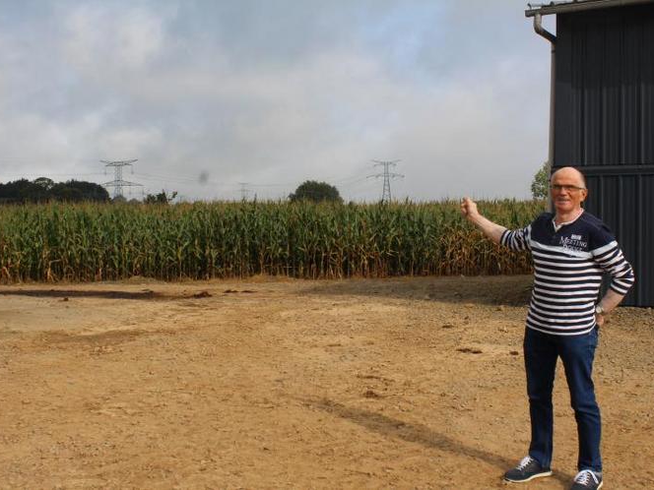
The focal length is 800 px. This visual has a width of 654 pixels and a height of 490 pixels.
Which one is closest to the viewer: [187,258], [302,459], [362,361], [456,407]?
[302,459]

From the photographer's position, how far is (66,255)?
65.2ft

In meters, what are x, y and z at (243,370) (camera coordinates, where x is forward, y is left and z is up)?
(8.13, 0.85, -1.28)

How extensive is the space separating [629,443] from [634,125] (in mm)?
7308

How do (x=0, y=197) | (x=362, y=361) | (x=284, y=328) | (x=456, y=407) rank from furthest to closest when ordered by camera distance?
(x=0, y=197), (x=284, y=328), (x=362, y=361), (x=456, y=407)

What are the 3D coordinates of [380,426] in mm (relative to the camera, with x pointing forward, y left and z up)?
(6091, -408, -1383)

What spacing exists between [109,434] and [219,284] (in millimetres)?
13181

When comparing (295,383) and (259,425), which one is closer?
(259,425)

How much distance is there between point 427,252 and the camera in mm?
20227

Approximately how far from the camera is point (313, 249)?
20.3 meters

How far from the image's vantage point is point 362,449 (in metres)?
5.54

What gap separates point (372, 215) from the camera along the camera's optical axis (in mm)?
20566

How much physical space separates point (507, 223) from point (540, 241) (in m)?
17.5

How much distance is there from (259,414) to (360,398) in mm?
984

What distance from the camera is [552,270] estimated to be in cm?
466

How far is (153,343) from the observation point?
960 cm

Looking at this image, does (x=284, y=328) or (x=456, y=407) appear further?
(x=284, y=328)

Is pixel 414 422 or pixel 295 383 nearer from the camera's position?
pixel 414 422

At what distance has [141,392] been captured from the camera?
282 inches

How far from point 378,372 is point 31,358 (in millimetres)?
3843

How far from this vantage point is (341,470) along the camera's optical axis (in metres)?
5.11

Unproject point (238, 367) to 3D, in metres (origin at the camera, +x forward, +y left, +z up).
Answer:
(8.27, 0.91, -1.27)

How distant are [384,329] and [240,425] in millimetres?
4784
